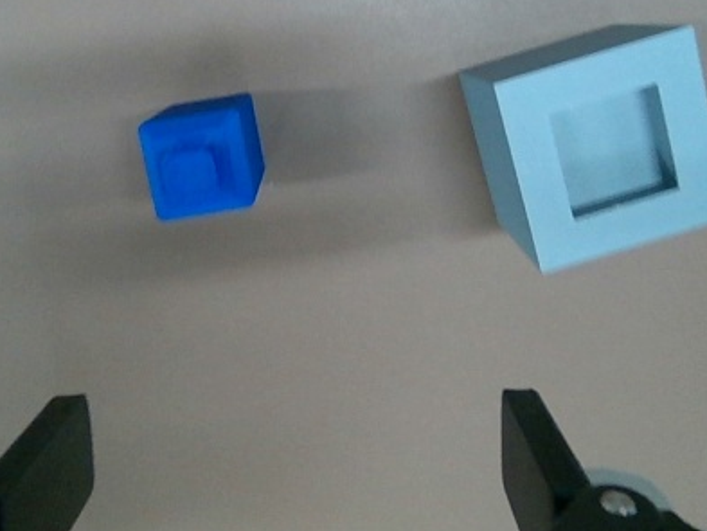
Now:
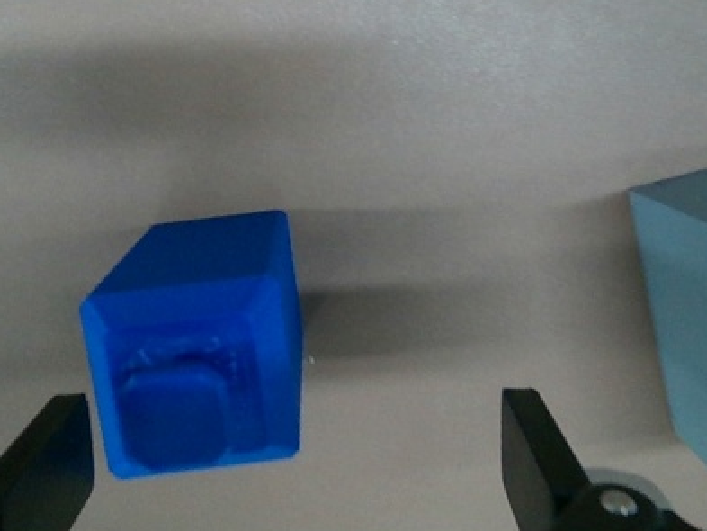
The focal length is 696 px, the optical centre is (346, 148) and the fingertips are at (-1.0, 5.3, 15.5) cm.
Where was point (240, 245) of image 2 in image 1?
[220, 102]
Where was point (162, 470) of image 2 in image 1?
[184, 213]
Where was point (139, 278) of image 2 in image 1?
[166, 116]
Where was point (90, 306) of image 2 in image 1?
[142, 130]
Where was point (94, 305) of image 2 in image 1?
[144, 128]
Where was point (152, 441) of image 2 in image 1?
[180, 191]
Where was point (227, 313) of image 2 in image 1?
[213, 126]
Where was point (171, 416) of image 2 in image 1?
[186, 178]
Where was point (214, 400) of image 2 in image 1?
[208, 169]
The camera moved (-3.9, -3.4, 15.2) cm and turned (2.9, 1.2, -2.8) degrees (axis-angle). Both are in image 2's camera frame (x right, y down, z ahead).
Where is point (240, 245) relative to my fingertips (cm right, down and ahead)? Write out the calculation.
Match in image 1: (220, 102)
Lens distortion: small
Without the rotation = (220, 102) rotated by (-2.9, -1.2, 2.8) degrees = (207, 131)
Parallax in y = 131 - 245 = -114 px
Pixels from centre = 131 - 148 = -17 px
Depth = (focal length * move down - pixels from centre * move ahead) / parallax = (696 * (-3.4) - (-17) * 15.2) / (-114) = (-2366.4 - (-258.4)) / (-114) = -2108 / (-114) = 18.5 cm
Right of the camera = (x - centre x) * depth / focal length = (240 - 346) * 18.5 / 696 = -2.8 cm
Down from the camera = (y - centre y) * depth / focal length = (245 - 148) * 18.5 / 696 = 2.6 cm
Offset = (right, down, depth) - fingertips = (-2.8, 2.6, 18.5) - (-1.0, 5.3, 15.5) = (-1.8, -2.7, 3.0) cm
Between the fingers? no
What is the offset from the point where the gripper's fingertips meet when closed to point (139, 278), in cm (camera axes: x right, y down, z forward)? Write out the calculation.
Match in image 1: (166, 116)
Lens distortion: small
Without the rotation = (166, 116) rotated by (-2.9, -1.2, 2.8) degrees = (152, 142)
Parallax in y = 142 - 278 = -136 px
Pixels from centre = 142 - 148 = -6 px
Depth = (focal length * move down - pixels from centre * move ahead) / parallax = (696 * (-3.4) - (-6) * 15.2) / (-136) = (-2366.4 - (-91.2)) / (-136) = -2275.2 / (-136) = 16.7 cm
Right of the camera = (x - centre x) * depth / focal length = (139 - 346) * 16.7 / 696 = -5.0 cm
Down from the camera = (y - centre y) * depth / focal length = (278 - 148) * 16.7 / 696 = 3.1 cm
Offset = (right, down, depth) - fingertips = (-5.0, 3.1, 16.7) - (-1.0, 5.3, 15.5) = (-4.0, -2.2, 1.2) cm
Between the fingers? no
